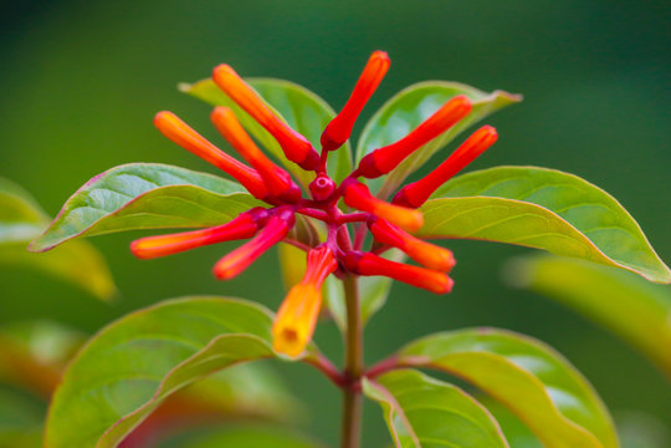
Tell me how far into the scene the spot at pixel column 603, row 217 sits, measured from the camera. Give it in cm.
Approx. 17.3 centimeters
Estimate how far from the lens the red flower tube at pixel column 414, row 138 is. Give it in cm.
Approx. 16.2 centimeters
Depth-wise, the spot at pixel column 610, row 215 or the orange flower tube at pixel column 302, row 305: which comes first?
The orange flower tube at pixel column 302, row 305
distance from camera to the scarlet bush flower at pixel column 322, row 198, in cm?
Approx. 16.6 centimeters
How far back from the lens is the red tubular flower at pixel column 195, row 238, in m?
Approx. 0.149 meters
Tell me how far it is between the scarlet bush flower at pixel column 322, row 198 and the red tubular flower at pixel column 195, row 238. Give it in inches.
Approx. 1.0 inches
